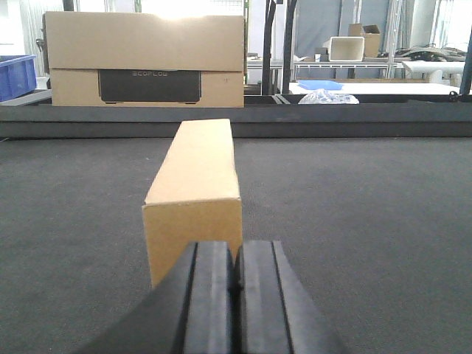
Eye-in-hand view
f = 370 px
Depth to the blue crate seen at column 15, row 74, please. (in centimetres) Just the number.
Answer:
167.9
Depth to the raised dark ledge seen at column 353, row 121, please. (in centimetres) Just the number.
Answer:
93.8
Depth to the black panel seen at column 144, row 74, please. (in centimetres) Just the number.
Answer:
89.9
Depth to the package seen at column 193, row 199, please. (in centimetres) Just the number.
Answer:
19.5
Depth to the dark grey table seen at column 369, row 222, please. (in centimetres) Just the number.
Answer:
50.6
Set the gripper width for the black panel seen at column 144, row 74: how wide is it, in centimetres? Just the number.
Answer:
7.5
